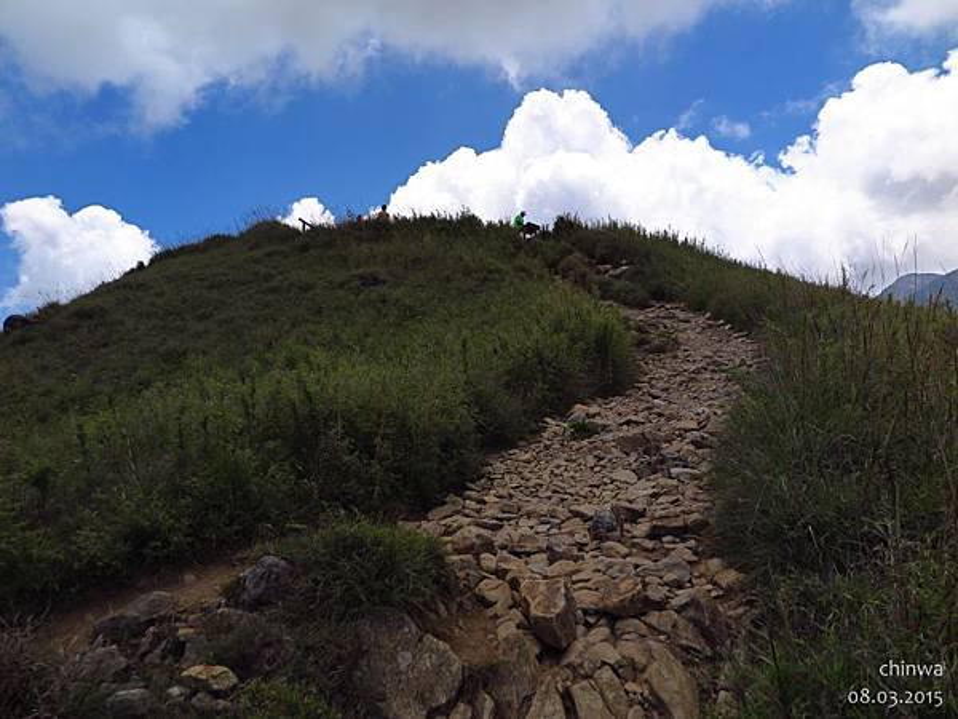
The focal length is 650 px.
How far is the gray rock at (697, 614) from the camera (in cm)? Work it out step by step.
Endpoints: (678, 595), (724, 641)
Physical span ≈ 28.9 cm
Span in the image = √((724 − 678)² + (641 − 595)²) = 65 px
Distance = focal length × physical span / span in the image = 650 × 28.9 / 65 = 289.0 cm
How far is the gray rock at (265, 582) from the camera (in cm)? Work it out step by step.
Endpoints: (264, 555), (264, 606)
Physical span ≈ 23.6 cm
Span in the image = 606 − 555 = 51 px
Distance = focal length × physical span / span in the image = 650 × 23.6 / 51 = 300.8 cm
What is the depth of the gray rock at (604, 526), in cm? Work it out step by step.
Endpoints: (604, 507), (604, 541)
Physical span ≈ 20.3 cm
Span in the image = 541 − 507 = 34 px
Distance = focal length × physical span / span in the image = 650 × 20.3 / 34 = 388.1 cm
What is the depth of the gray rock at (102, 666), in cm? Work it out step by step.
Endpoints: (75, 664), (129, 664)
Physical span ≈ 21.4 cm
Span in the image = 129 − 75 = 54 px
Distance = focal length × physical span / span in the image = 650 × 21.4 / 54 = 257.6 cm
